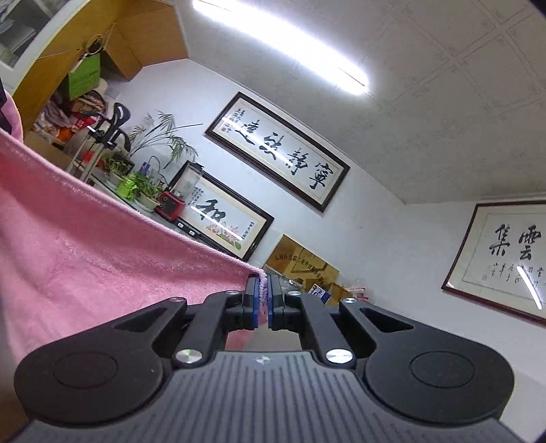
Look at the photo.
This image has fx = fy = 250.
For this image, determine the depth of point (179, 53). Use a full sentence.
Along the camera's viewing axis, point (179, 53) is 1834 millimeters out.
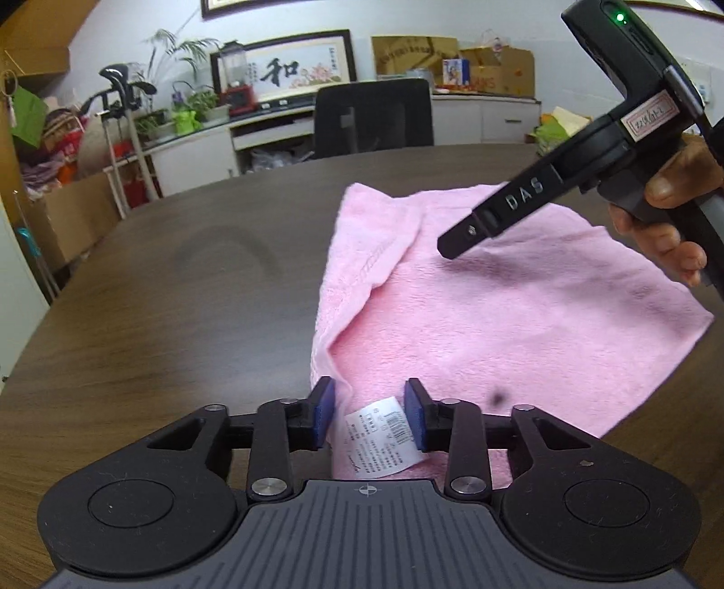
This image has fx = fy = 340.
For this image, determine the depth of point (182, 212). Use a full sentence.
Along the camera's viewing axis, point (182, 212) is 442 millimeters out.
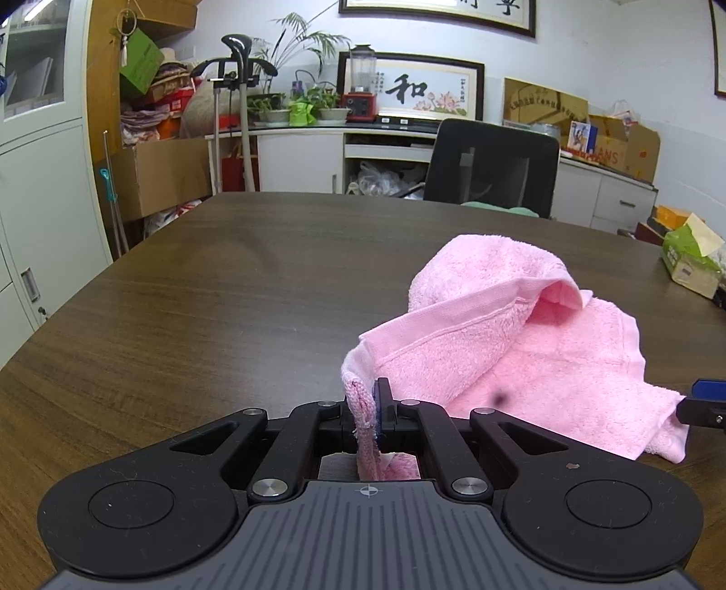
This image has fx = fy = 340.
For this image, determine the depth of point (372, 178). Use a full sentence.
Along the camera's viewing axis, point (372, 178) is 1483 millimeters out.
